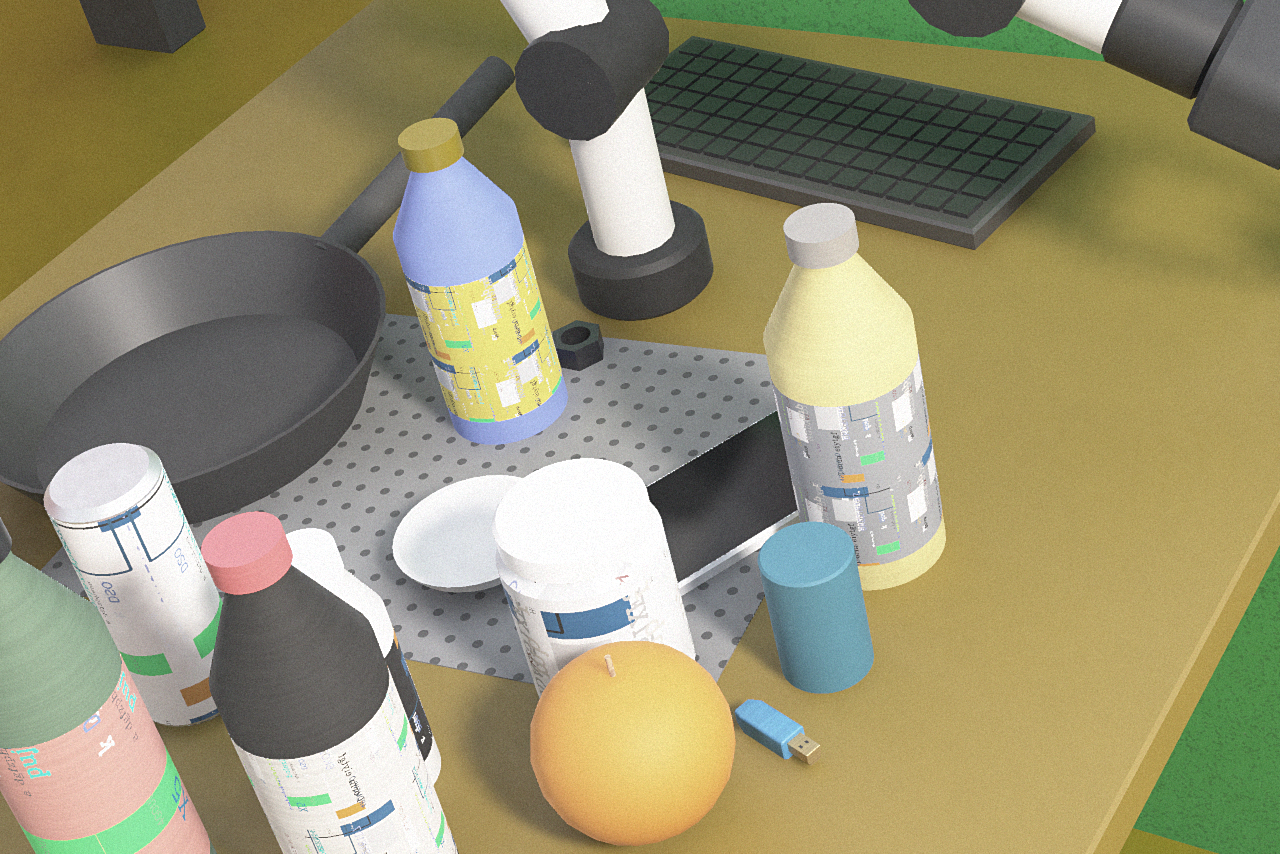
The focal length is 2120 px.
Q: Work out how long the bottle located at [475, 292] is. In millimetres, please. No need to be exact.
A: about 176 mm
Q: Say how far the bottle located at [475, 292] is from the plug located at [776, 731]. In millimetres, please. No need to be exact.
A: about 287 mm
Q: How much jaw opening does the bottle located at [475, 292] require in millimetres? No need to be exact.
A: about 62 mm
Q: Quick one: the bottle located at [475, 292] or the pan, which is farther out from the camera?
A: the pan
